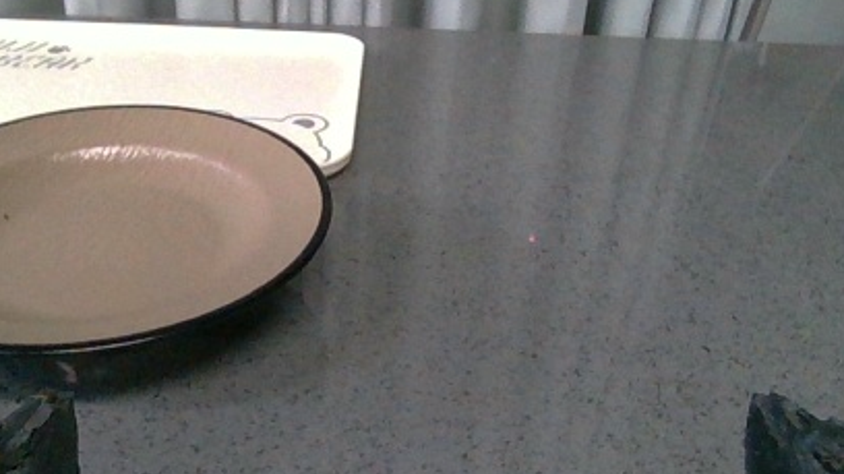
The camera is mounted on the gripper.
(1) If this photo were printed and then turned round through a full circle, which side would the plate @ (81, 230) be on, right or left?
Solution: left
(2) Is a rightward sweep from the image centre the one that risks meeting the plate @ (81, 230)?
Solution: no
